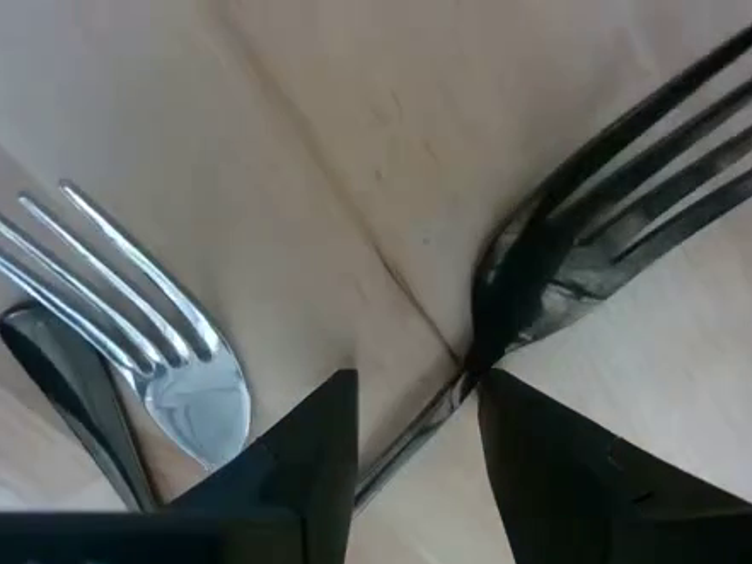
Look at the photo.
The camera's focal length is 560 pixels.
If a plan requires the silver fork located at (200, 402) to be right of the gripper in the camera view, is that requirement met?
no

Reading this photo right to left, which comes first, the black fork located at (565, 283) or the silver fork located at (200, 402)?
the black fork

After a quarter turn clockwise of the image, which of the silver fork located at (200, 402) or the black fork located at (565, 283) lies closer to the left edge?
the silver fork

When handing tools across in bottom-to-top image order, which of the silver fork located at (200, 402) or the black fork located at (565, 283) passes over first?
the silver fork

